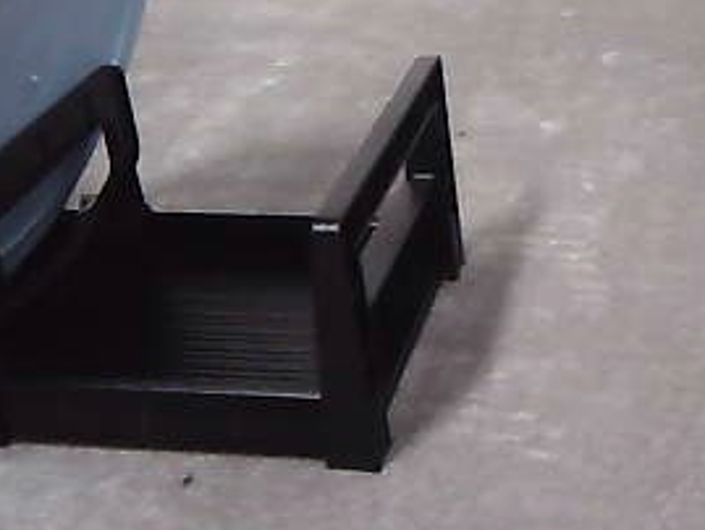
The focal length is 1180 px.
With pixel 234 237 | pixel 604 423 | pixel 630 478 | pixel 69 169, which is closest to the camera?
pixel 630 478

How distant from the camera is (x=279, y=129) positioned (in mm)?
553

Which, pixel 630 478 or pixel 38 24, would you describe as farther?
pixel 38 24

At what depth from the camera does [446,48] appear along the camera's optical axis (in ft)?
2.026

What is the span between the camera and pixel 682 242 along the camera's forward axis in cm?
41.8

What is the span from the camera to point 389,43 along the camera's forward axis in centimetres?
63.1

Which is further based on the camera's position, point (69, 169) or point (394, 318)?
point (69, 169)

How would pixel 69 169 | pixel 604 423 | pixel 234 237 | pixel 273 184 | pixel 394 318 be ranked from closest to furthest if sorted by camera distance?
pixel 604 423 → pixel 394 318 → pixel 69 169 → pixel 234 237 → pixel 273 184

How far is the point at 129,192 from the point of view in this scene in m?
0.439

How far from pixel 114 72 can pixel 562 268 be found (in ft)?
0.540

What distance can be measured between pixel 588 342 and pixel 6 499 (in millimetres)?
178

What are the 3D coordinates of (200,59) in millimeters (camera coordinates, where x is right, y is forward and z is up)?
(-77, 641, 106)

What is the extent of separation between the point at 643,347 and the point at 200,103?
296 millimetres

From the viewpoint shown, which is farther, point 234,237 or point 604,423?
point 234,237

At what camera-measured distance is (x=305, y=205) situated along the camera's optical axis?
48.4cm

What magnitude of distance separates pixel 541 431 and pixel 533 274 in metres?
0.090

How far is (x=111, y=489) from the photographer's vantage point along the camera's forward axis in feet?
1.131

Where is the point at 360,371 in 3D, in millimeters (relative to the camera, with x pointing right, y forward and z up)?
(2, 320, -29)

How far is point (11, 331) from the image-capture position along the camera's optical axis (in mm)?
376

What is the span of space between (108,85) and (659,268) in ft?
0.640

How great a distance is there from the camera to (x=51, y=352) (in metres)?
0.394

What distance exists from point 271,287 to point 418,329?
6.3 centimetres

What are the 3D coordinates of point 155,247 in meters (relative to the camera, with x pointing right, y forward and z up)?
(-0.070, 0.446, 0.006)
